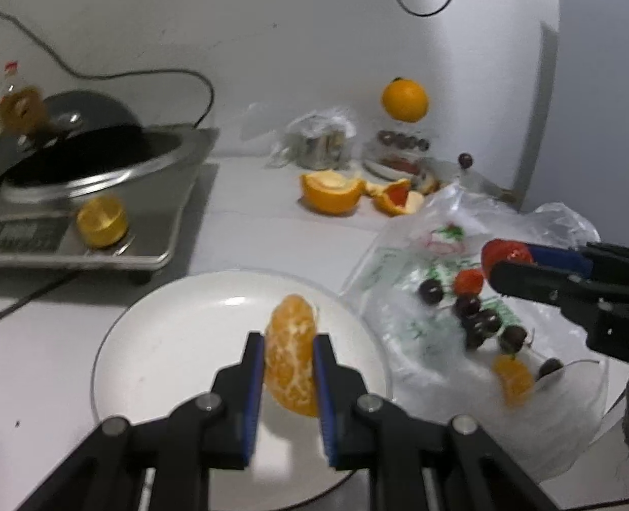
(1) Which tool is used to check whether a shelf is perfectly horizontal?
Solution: A spirit level
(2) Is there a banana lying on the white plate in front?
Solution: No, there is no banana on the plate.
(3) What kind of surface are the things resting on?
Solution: A white countertop
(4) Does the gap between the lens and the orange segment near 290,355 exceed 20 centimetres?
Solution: Nope.
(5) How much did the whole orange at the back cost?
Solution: I can't tell its price from the photo.
